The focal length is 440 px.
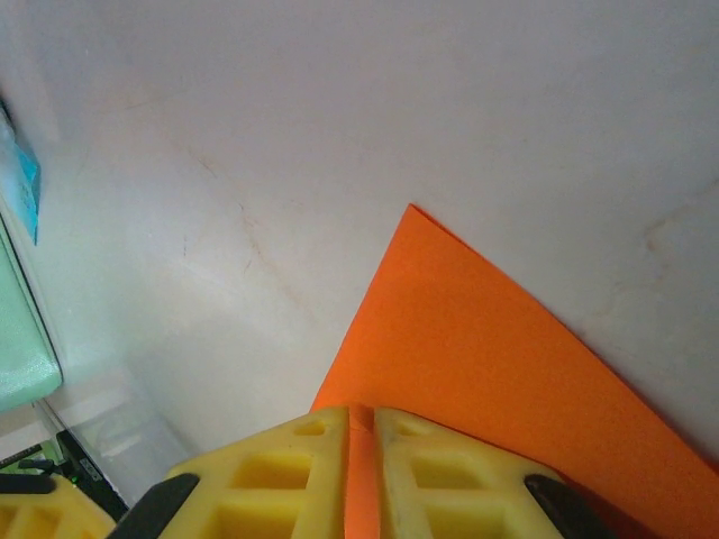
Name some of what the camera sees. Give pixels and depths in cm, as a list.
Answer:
- orange paper plane [482, 348]: 7.1 cm

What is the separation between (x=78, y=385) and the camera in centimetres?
34.1

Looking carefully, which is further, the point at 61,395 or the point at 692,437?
the point at 61,395

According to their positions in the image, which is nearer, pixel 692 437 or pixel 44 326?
pixel 692 437

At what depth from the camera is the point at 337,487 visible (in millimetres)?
63

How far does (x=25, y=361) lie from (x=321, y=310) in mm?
375

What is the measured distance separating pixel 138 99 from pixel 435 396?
12.0cm

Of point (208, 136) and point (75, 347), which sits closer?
point (208, 136)

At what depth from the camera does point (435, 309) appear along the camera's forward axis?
0.247 ft

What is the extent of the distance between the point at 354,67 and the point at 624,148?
1.70 inches

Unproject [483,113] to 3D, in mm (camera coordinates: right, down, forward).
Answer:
(17, -21, 60)

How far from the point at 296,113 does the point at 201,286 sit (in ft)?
0.236

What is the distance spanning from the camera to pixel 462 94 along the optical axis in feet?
0.202

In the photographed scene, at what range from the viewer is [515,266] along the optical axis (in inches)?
2.50

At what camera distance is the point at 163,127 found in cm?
12.4

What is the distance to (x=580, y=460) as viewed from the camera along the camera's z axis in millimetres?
64

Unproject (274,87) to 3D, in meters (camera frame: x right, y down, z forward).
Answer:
(-0.016, -0.036, 0.088)

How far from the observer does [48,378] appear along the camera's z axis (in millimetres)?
371
